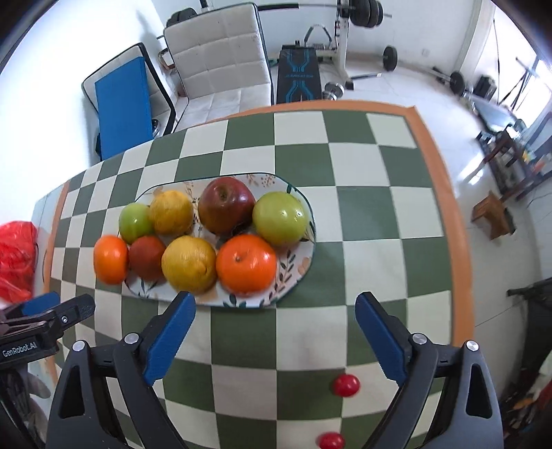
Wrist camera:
In normalised coordinates running from -1 at the right edge to +1 at the left edge, is the large orange seen at (110, 259)'s horizontal coordinate positive or negative? Answer: positive
If the camera photo were rotated 180 degrees, which side of the green apple seen at (280, 218) would the large orange seen at (110, 259) appear on: left or right? Answer: right
